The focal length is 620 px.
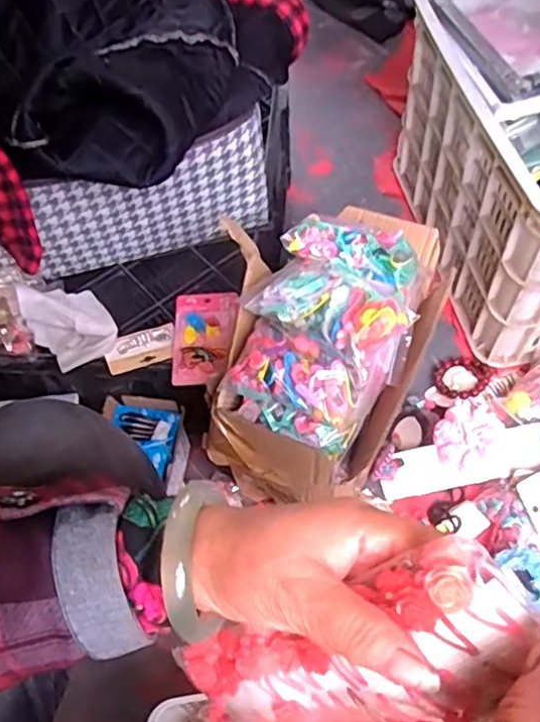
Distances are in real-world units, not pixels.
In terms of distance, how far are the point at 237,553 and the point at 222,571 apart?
0.035 ft

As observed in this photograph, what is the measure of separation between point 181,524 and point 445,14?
0.883 m

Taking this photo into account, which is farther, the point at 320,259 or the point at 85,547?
the point at 320,259

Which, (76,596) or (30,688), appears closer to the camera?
(76,596)

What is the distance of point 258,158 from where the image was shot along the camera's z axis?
76.6 centimetres

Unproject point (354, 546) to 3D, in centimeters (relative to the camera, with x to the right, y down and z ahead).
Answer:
(3.5, 7.8, 25.1)

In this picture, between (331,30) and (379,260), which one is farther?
(331,30)

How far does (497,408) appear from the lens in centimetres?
88.0

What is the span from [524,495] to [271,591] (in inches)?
25.95

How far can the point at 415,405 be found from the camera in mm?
894

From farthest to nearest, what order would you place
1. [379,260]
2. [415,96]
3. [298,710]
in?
[415,96] → [379,260] → [298,710]

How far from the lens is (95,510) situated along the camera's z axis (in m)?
0.280

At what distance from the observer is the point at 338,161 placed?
3.977ft

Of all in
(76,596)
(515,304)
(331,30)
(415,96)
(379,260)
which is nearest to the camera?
(76,596)

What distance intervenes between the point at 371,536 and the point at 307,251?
1.484 feet

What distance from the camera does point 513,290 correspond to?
828 millimetres

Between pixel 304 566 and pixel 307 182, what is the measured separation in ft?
3.424

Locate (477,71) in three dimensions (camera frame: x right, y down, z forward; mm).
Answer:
(259, -355, 820)

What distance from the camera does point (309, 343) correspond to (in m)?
0.630

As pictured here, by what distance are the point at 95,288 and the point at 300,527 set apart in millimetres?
672

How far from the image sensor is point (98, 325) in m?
0.768

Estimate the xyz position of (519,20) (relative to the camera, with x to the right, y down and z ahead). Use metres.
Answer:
(0.332, -0.444, 0.879)

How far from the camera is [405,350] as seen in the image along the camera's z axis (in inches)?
26.32
